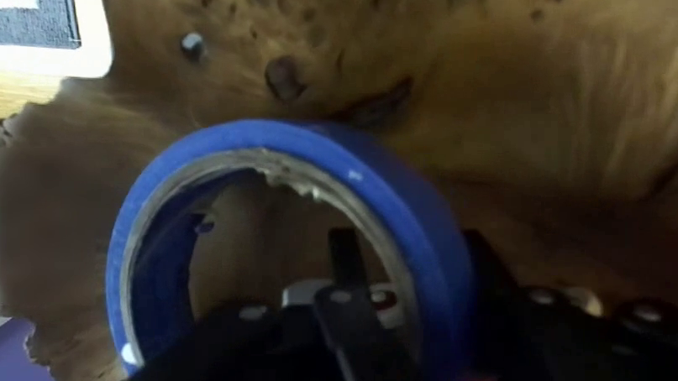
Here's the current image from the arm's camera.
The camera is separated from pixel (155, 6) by 15.2 centimeters.
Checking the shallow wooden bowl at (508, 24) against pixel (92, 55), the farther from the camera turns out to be pixel (92, 55).
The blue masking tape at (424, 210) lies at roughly 13.9 centimeters from the camera.
